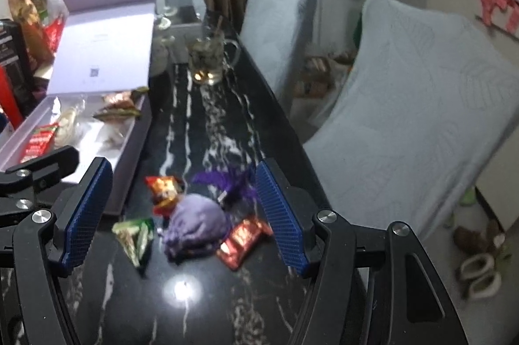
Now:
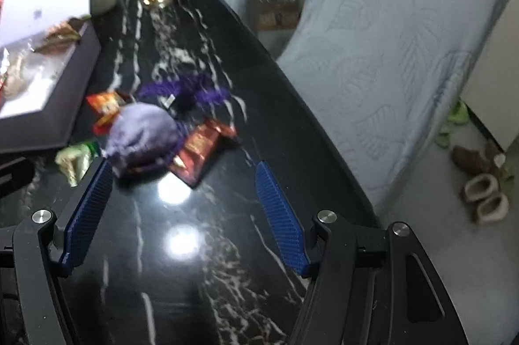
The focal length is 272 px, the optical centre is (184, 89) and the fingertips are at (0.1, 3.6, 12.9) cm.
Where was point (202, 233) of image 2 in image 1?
[237, 306]
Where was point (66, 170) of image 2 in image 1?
[125, 242]
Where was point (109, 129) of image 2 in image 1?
[169, 215]
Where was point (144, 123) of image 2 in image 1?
[202, 217]
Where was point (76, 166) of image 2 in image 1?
[136, 242]
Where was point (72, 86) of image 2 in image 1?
[128, 160]
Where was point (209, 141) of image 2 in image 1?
[252, 235]
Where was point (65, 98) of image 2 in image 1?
[122, 171]
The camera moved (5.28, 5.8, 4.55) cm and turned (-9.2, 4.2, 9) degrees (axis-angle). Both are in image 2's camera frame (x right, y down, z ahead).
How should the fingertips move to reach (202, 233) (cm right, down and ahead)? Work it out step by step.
Match in image 1: (237, 306)
Lens distortion: too large to triangulate
Depth by eye: about 18.9 cm
Right of the camera: about 1.4 cm
Down from the camera: about 11.1 cm
Offset = (right, down, depth) - fingertips = (1.4, 11.1, 18.9) - (0.1, 3.6, 12.9) = (1.3, 7.5, 6.0) cm
Between the fingers? no
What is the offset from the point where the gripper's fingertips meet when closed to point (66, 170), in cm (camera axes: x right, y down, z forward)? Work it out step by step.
Match in image 1: (125, 242)
Lens distortion: too large to triangulate
Depth by eye: about 24.1 cm
Right of the camera: about -11.5 cm
Down from the camera: about 7.9 cm
Offset = (right, down, depth) - fingertips = (-11.5, 7.9, 24.1) - (0.1, 3.6, 12.9) = (-11.6, 4.3, 11.2) cm
Between the fingers? no
